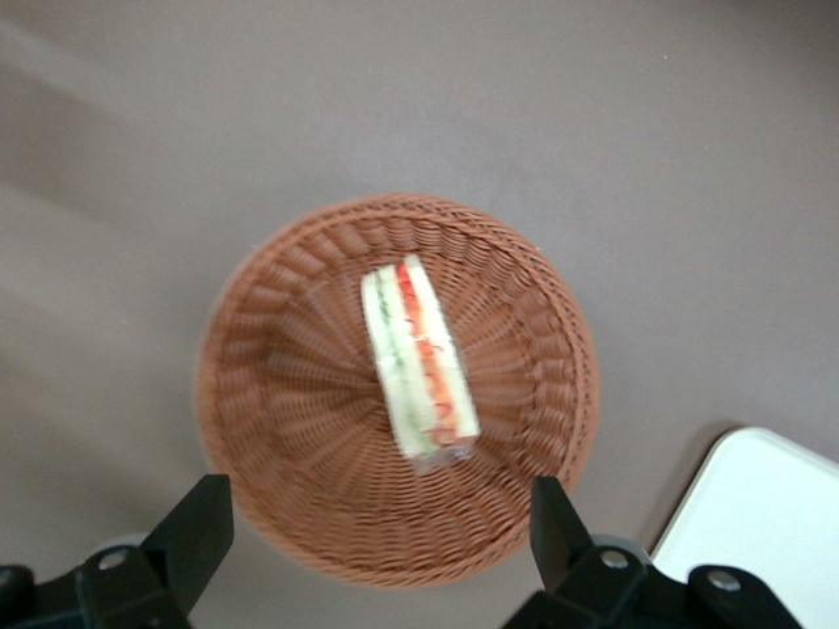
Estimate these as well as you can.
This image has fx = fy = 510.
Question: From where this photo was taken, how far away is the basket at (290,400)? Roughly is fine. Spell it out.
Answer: forty-one centimetres

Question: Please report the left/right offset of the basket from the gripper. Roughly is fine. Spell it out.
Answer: left nine centimetres

